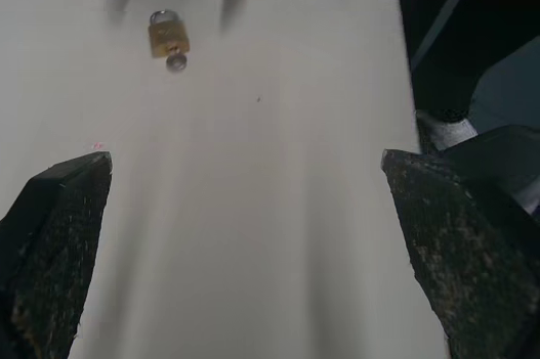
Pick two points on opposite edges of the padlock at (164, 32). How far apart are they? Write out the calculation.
Physical span ≈ 2.3 cm
Opposite edges: (149, 36), (185, 29)
Span in the image = sqrt((185 - 149)^2 + (36 - 29)^2) = 37 px
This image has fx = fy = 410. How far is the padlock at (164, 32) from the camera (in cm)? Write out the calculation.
Distance from the camera = focal length * physical span / span in the image = 410 * 2.3 / 37 = 25.5 cm
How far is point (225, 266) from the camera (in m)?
0.17
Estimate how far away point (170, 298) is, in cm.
16.5
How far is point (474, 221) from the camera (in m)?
0.07
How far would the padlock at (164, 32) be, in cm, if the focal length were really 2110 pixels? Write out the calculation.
Distance from the camera = focal length * physical span / span in the image = 2110 * 2.3 / 37 = 131.2 cm
